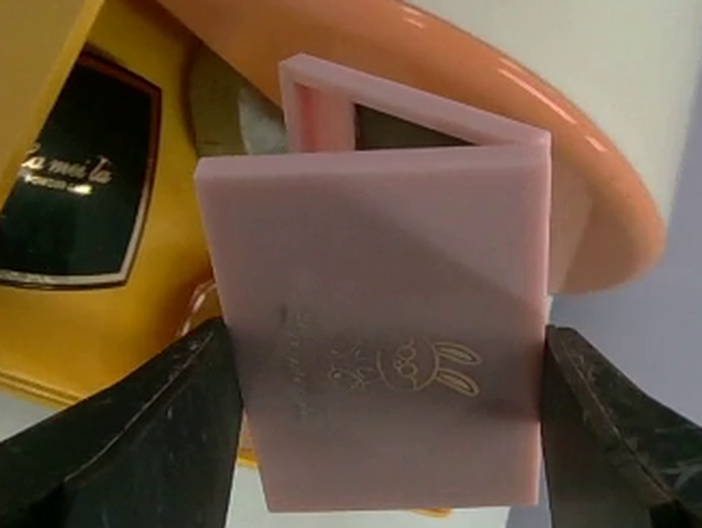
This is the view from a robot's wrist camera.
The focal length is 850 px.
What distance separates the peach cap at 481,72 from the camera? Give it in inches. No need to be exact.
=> 7 in.
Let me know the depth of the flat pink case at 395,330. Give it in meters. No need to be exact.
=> Around 0.14 m.
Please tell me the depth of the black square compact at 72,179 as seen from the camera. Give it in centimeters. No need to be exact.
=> I'd say 24 cm.
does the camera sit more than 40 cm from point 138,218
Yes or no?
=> no
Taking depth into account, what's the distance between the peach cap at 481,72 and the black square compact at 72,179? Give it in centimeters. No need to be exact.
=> Best guess: 12 cm.
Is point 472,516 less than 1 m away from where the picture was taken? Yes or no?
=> yes
